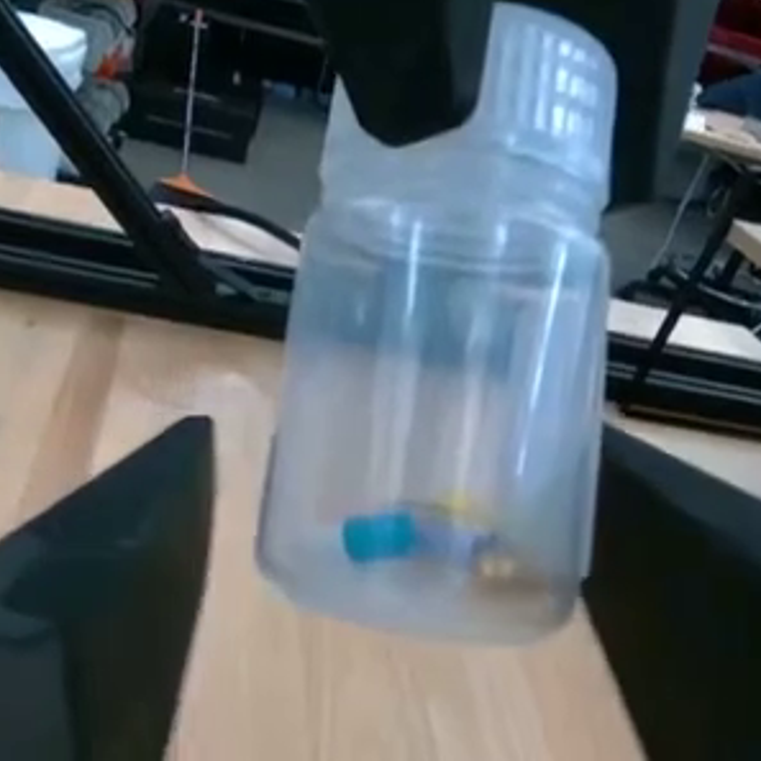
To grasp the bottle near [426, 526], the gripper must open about 3.2cm.
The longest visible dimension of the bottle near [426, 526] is 6.3cm.
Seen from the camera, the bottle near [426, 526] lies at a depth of 7.7cm.
